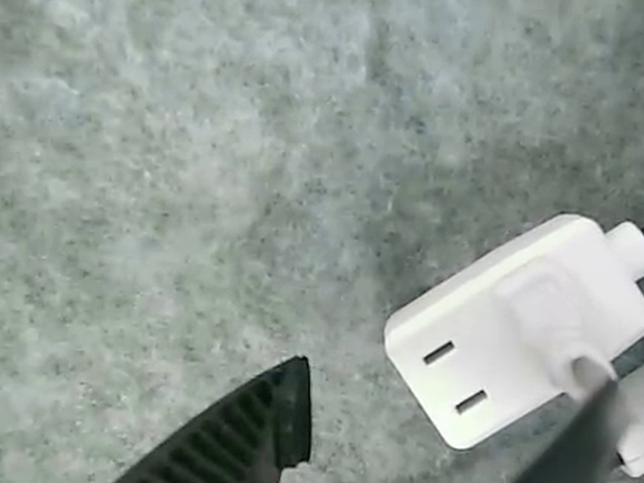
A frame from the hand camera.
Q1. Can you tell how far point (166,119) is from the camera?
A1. Its depth is about 15.4 cm.

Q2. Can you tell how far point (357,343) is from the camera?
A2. Its depth is about 15.6 cm.

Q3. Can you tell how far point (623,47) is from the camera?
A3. Its depth is about 14.4 cm.

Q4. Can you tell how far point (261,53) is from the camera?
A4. Its depth is about 15.1 cm.

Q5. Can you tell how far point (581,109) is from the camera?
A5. Its depth is about 14.6 cm.

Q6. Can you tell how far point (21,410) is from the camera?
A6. Its depth is about 16.3 cm.

